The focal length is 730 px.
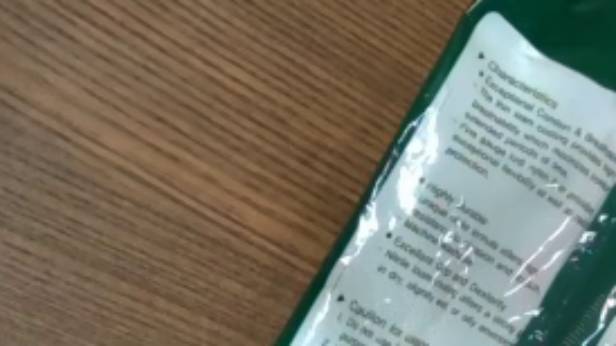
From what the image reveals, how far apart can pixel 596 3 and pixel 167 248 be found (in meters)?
0.123

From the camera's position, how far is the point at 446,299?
0.574 ft

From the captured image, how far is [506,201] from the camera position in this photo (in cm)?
17.6

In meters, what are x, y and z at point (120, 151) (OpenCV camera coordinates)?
(-0.044, -0.005, 0.178)

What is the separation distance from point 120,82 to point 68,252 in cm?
4.2

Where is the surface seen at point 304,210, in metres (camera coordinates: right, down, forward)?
(-0.001, 0.009, 0.184)

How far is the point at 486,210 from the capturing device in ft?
0.575

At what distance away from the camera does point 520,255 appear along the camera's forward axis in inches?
6.97

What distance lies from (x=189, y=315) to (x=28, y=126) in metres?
0.058

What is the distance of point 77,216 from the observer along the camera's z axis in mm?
177

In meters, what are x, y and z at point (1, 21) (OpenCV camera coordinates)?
(-0.070, -0.034, 0.174)

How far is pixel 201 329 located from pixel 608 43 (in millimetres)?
125

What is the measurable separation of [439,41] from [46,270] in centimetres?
11.2

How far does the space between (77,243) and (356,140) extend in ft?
0.236

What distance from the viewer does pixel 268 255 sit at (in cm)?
18.3

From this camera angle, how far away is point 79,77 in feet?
0.579

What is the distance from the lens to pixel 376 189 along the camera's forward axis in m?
0.175

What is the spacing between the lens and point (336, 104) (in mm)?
184
